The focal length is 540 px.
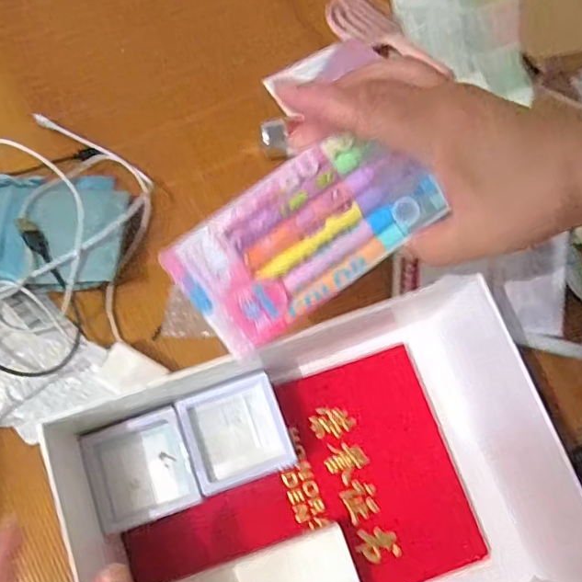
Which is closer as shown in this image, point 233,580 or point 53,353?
point 233,580

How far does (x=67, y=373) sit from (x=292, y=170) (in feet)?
0.861

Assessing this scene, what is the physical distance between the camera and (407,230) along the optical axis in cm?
30.9

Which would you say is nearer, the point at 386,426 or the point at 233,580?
the point at 233,580

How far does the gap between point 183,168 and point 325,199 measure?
25.2 cm

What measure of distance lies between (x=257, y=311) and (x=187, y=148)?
27.6cm

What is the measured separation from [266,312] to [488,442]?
0.225m

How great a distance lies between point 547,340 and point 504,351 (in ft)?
0.407

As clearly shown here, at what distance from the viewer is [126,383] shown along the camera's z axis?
1.362ft

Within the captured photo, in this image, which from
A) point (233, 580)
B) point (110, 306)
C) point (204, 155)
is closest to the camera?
point (233, 580)

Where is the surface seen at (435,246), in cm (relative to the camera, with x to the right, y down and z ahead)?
(7.5, -2.3, 28.5)

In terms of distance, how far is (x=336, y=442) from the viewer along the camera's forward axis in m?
0.410

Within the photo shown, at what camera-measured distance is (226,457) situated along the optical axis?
37.3 cm

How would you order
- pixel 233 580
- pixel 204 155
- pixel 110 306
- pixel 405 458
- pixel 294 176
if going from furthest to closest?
pixel 204 155 > pixel 110 306 > pixel 405 458 > pixel 233 580 > pixel 294 176

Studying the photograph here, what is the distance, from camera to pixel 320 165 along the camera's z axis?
30.2 centimetres

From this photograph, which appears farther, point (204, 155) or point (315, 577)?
point (204, 155)

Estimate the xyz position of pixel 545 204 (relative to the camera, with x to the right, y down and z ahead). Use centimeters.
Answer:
(11.8, -3.9, 25.6)

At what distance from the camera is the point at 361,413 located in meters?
0.418

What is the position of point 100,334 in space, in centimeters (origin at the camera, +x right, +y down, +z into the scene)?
(-16.2, 3.7, 45.3)

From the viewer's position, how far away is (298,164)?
299 mm

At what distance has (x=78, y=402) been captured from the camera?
1.388ft

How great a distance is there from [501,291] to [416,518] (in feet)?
0.669

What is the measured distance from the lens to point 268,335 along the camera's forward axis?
1.008 ft
